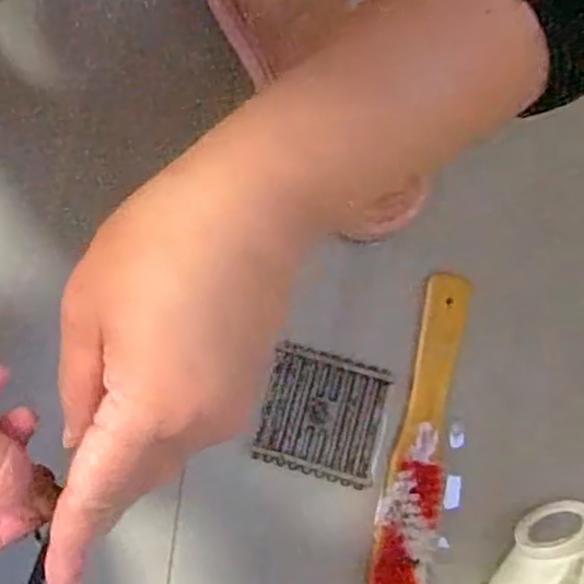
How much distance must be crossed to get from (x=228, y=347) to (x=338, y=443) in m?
0.335

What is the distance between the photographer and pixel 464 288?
54.9cm

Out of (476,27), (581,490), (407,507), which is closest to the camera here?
(476,27)

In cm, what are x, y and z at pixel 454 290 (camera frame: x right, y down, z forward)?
(11.6, 0.1, 54.9)

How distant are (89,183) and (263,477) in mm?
274

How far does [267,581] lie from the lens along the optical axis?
0.491 meters

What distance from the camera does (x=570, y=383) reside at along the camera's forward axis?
58.5 centimetres

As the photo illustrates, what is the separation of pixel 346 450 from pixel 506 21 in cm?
36.1

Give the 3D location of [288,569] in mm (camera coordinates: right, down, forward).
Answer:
(-4, 199, 496)

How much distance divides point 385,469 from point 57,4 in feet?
1.513

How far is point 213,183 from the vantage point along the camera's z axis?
0.209 metres

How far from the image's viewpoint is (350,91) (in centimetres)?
21.9

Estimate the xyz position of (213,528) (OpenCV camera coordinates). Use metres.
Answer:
(-0.057, 0.171, 0.492)

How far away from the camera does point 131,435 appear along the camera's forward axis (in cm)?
19.4

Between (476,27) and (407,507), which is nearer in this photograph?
(476,27)

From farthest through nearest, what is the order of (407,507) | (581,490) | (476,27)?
(581,490)
(407,507)
(476,27)

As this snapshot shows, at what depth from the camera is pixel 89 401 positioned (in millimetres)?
220

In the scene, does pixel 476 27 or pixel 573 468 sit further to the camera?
pixel 573 468

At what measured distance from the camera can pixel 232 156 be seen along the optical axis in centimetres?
21.3

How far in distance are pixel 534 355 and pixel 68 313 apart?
449 millimetres

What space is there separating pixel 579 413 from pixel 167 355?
1.522 feet

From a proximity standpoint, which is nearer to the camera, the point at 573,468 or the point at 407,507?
the point at 407,507

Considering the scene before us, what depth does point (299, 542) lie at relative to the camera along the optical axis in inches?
19.71
